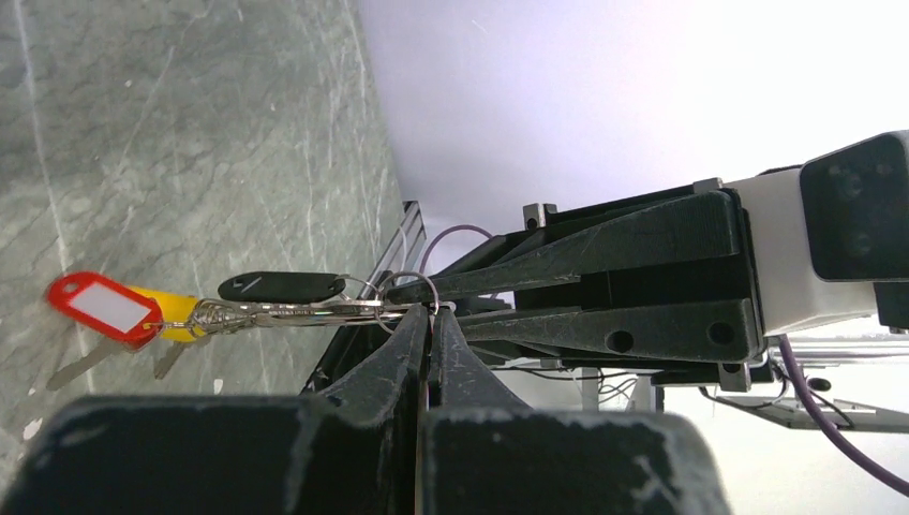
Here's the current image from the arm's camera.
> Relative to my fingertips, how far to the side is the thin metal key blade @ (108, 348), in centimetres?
About 16.2 cm left, I think.
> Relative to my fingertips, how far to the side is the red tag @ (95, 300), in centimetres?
About 15.3 cm left, I think.
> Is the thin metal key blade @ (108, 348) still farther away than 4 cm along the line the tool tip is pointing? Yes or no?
No.
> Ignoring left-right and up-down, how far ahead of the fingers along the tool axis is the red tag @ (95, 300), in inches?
1.3 in in the pointing direction.
